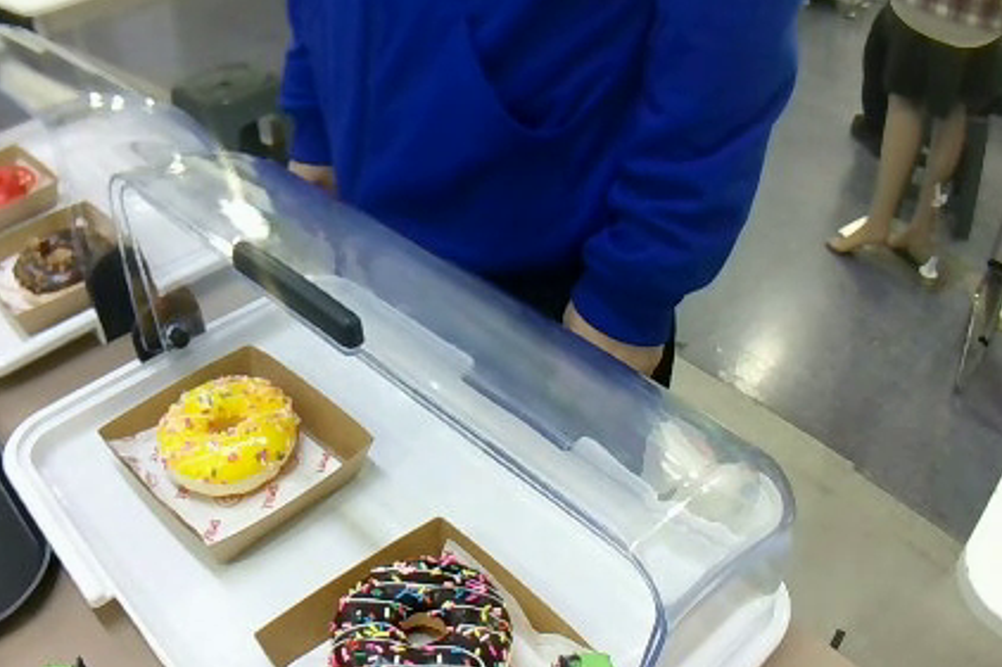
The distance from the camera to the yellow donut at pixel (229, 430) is 0.553 meters.
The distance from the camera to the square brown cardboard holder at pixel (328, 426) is 0.565 meters.
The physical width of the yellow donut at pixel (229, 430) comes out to 0.091 meters.
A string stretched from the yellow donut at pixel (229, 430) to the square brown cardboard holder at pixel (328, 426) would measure 0.066 meters.
